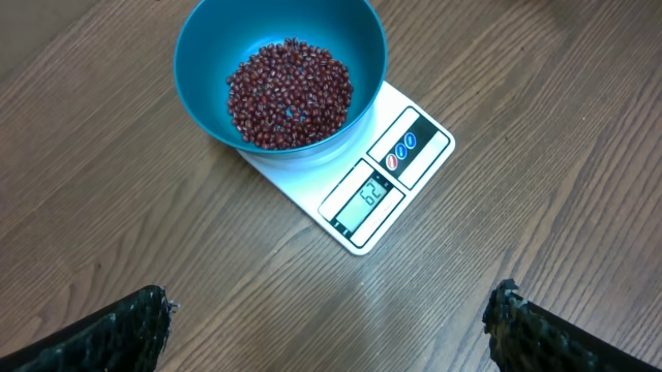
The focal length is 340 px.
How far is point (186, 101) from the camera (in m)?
0.252
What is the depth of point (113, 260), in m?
0.325
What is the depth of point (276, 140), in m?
0.300
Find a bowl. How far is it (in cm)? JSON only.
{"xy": [231, 27], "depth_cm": 30.2}
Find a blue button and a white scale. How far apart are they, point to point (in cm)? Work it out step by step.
Blue button: pixel (410, 138), depth ≈ 32.7 cm
White scale: pixel (355, 184), depth ≈ 31.6 cm
Gap across the image ≈ 7.0 cm
Depth gap = 32.7 - 31.6 = 1.1 cm
Straight-line distance = sqrt(gap across the image^2 + depth gap^2) = sqrt(7.0^2 + 1.1^2) = 7.1 cm
